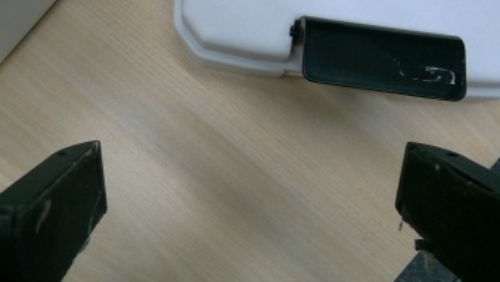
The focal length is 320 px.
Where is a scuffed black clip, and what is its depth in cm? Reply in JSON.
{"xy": [407, 62], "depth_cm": 12.8}
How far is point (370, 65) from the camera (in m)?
0.13
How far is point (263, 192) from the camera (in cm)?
17.4
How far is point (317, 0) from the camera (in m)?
0.14
